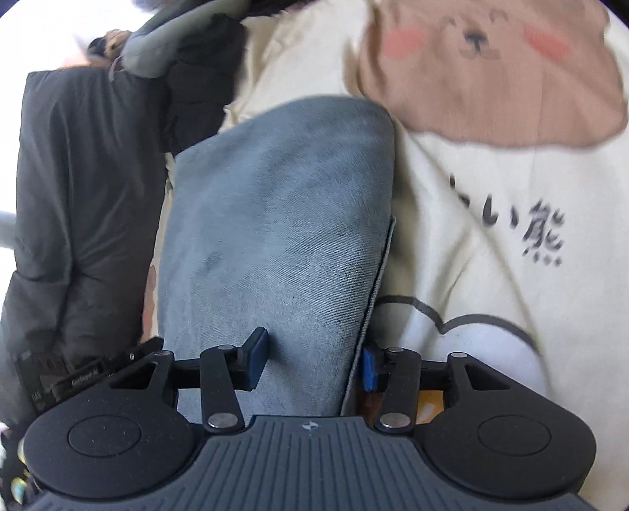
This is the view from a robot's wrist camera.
I want to know how far the point at column 407, row 111 is from the camera.
Options: 0.163 meters | 0.076 meters
0.163 meters
Which is closest to the camera between the point at column 510, row 452 and the point at column 345, row 260?
Options: the point at column 345, row 260 | the point at column 510, row 452
the point at column 510, row 452
the point at column 516, row 227 further than 0.2 meters from cam
Options: No | Yes
No
